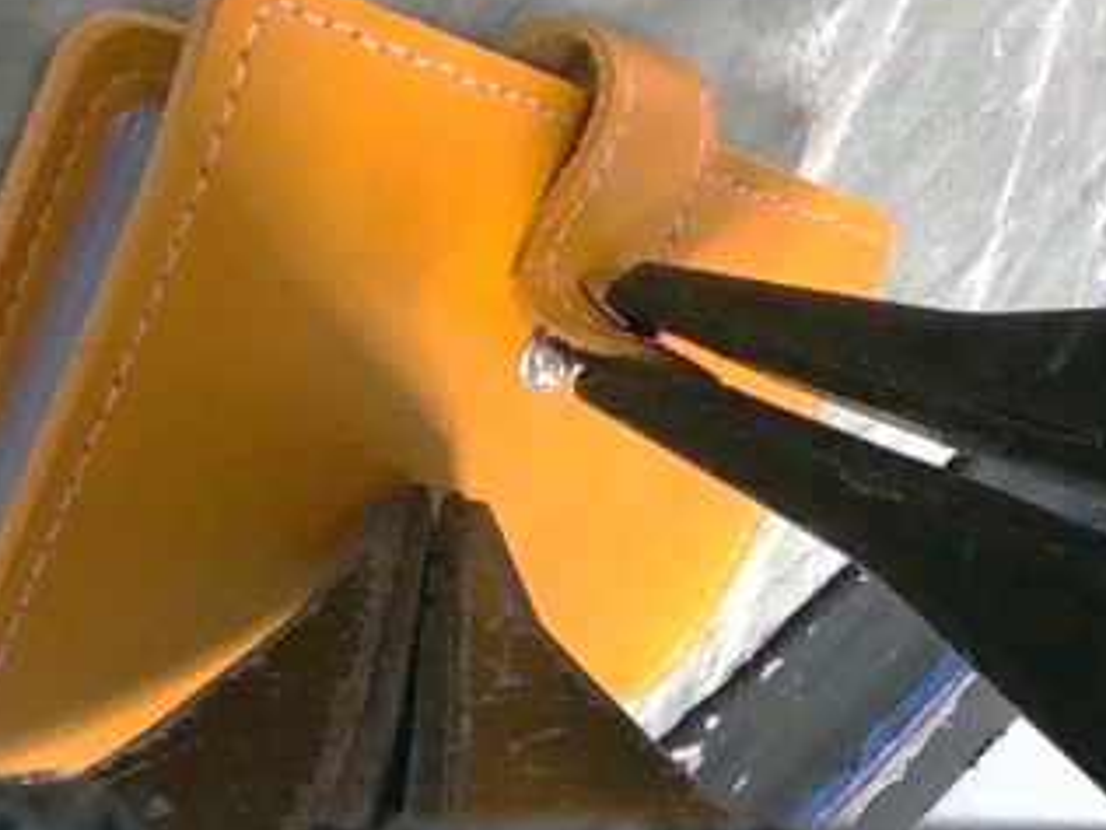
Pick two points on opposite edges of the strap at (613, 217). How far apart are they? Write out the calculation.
True size ≈ 2.9 cm
Opposite edges: (611, 28), (616, 351)
Apparent size = sqrt((616 - 611)^2 + (351 - 28)^2) = 323 px
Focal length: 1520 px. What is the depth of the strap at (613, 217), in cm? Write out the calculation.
Depth = focal length * true size / apparent size = 1520 * 2.9 / 323 = 13.6 cm
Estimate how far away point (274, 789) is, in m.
0.08
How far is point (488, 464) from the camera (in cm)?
15.2
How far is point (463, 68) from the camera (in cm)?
12.5
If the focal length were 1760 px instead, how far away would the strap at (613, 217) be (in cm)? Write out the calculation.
Depth = focal length * true size / apparent size = 1760 * 2.9 / 323 = 15.8 cm
